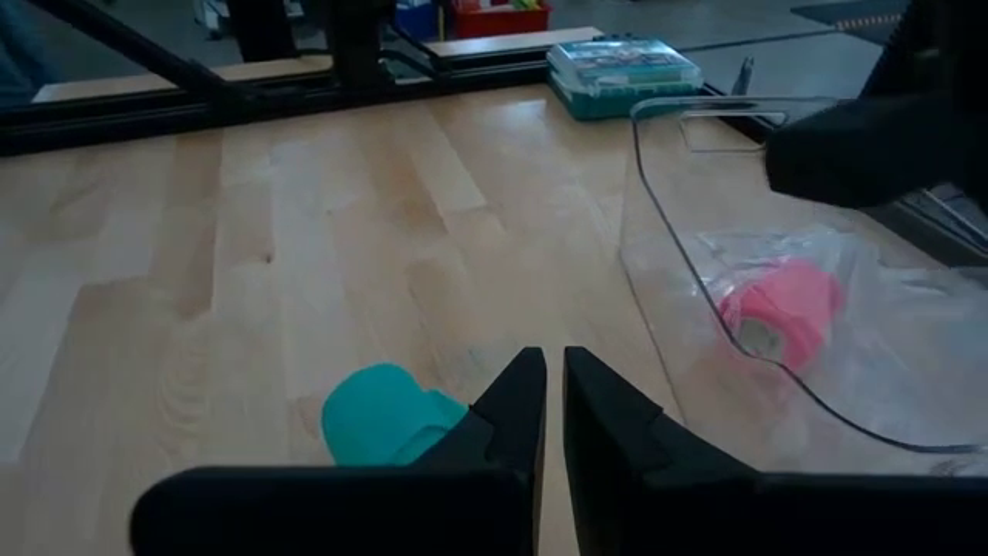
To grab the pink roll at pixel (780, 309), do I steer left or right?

Right.

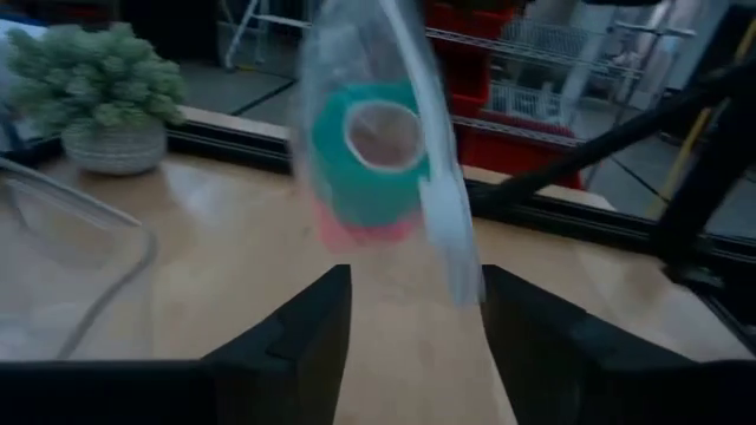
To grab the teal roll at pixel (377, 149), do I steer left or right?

Left.

